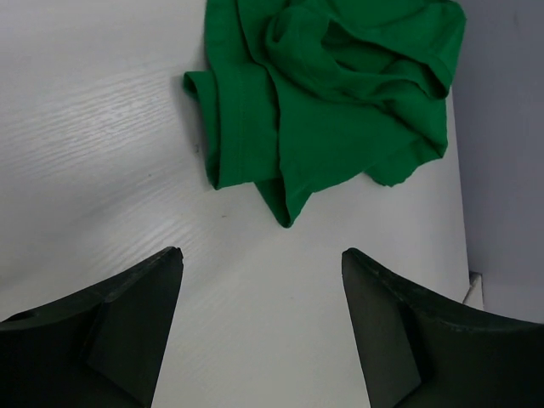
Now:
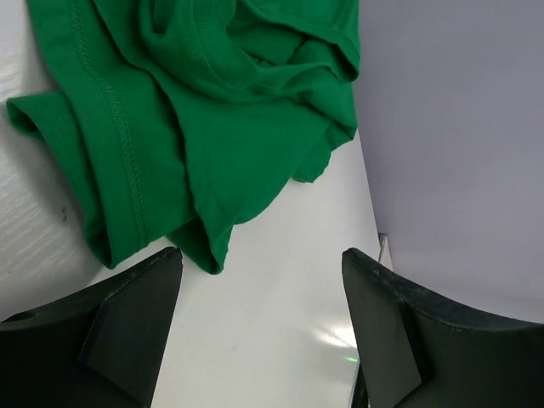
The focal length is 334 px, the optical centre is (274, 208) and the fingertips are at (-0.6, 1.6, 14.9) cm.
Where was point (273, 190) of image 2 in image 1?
[346, 173]
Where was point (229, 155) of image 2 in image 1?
[311, 134]
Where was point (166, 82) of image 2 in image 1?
[274, 74]
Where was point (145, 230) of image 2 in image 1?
[242, 171]
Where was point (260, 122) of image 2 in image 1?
[343, 118]
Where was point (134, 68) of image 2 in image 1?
[257, 64]
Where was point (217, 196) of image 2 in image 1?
[297, 162]
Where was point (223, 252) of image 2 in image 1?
[295, 210]
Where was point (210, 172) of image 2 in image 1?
[294, 143]
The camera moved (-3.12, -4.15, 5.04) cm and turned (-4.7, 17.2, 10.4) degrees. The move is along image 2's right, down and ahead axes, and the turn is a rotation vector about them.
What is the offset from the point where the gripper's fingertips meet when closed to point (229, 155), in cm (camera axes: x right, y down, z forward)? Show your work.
Match in image 1: (311, 134)
Lens distortion: small
Without the rotation = (311, 134) rotated by (4.7, -17.2, -10.4) degrees = (193, 107)
Shift in y = 107 - 155 = -48 px
Pixels from centre = 107 - 208 = -101 px
Depth = (focal length · move down - pixels from centre · move ahead) / shift = (334 · (-4.15) - (-101) · 5.04) / (-48) = (-1386.1 - (-509.04)) / (-48) = -877.06 / (-48) = 18.3 cm
Right of the camera = (x - centre x) · depth / focal length = (229 - 274) · 18.3 / 334 = -2.5 cm
Down from the camera = (y - centre y) · depth / focal length = (155 - 208) · 18.3 / 334 = -2.9 cm
From the fingertips = (right, down, depth) - fingertips = (-2.5, -2.9, 18.3) - (-0.6, 1.6, 14.9) = (-1.9, -4.5, 3.4) cm
Is that point where the fingertips would close? no
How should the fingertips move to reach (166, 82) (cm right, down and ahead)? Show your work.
Match in image 1: (274, 74)
Lens distortion: small
Without the rotation = (274, 74) rotated by (4.7, -17.2, -10.4) degrees = (139, 44)
Shift in y = 44 - 82 = -38 px
Pixels from centre = 44 - 208 = -164 px
Depth = (focal length · move down - pixels from centre · move ahead) / shift = (334 · (-4.15) - (-164) · 5.04) / (-38) = (-1386.1 - (-826.56)) / (-38) = -559.54 / (-38) = 14.7 cm
Right of the camera = (x - centre x) · depth / focal length = (166 - 274) · 14.7 / 334 = -4.8 cm
Down from the camera = (y - centre y) · depth / focal length = (82 - 208) · 14.7 / 334 = -5.5 cm
From the fingertips = (right, down, depth) - fingertips = (-4.8, -5.5, 14.7) - (-0.6, 1.6, 14.9) = (-4.2, -7.1, -0.2) cm
Is that point where the fingertips would close? no
